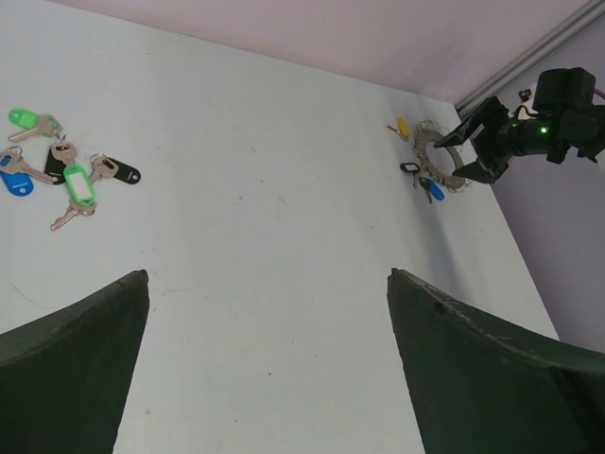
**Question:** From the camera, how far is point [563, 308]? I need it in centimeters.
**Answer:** About 84.3 centimetres.

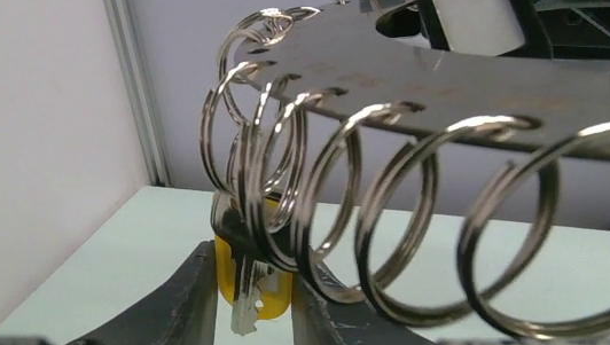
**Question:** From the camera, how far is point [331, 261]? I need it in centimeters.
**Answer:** About 61.9 centimetres.

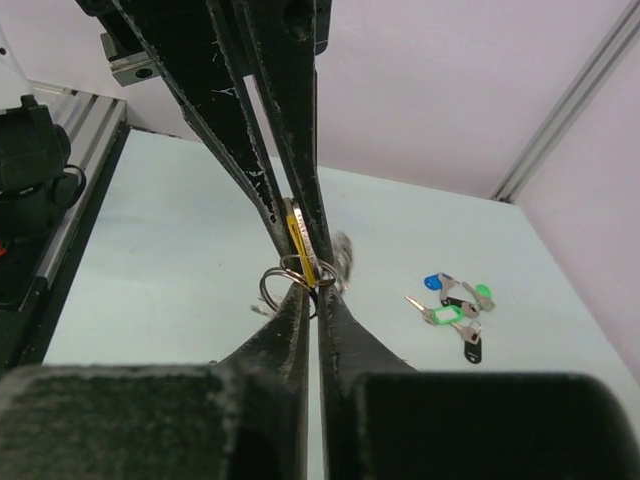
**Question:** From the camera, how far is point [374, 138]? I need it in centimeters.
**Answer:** About 76.8 centimetres.

